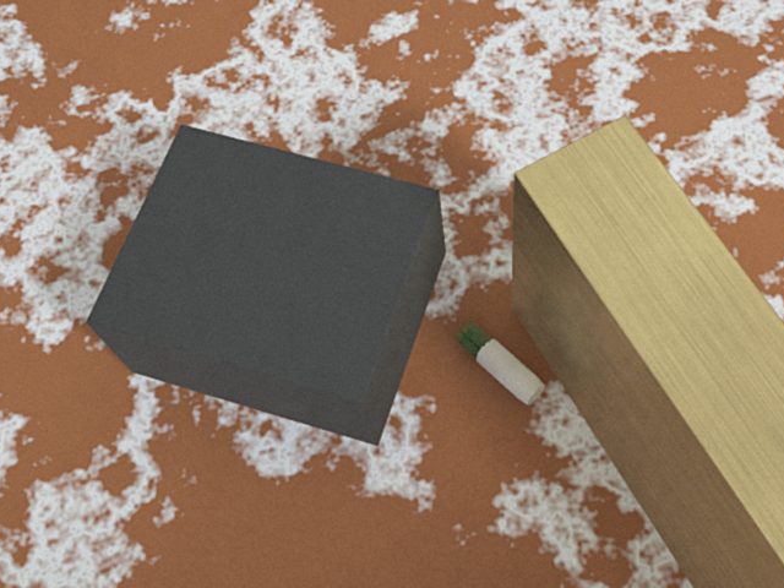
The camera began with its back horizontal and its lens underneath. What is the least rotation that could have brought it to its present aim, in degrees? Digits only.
24

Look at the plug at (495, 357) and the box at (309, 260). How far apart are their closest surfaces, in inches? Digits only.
0.8

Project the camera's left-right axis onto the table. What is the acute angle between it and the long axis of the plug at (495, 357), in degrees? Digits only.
46

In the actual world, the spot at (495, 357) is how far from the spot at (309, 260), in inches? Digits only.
4.2

